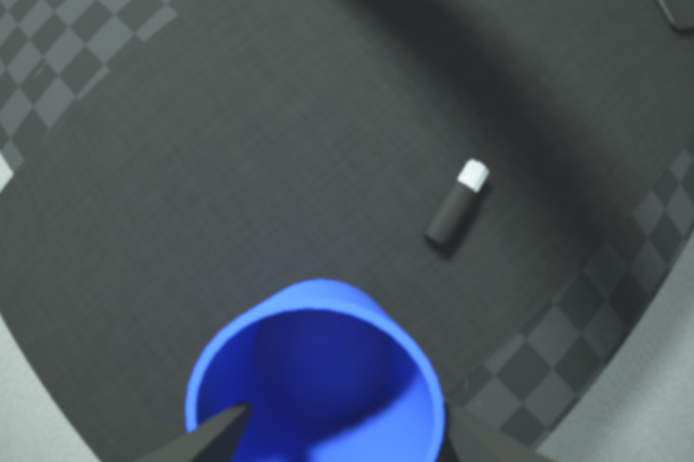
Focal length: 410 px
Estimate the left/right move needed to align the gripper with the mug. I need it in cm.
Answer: 1.3 cm to the left
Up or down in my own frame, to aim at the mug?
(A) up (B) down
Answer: (B)
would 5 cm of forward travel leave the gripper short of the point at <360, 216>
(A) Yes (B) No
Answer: (A)
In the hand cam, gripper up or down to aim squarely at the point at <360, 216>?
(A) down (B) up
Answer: (B)
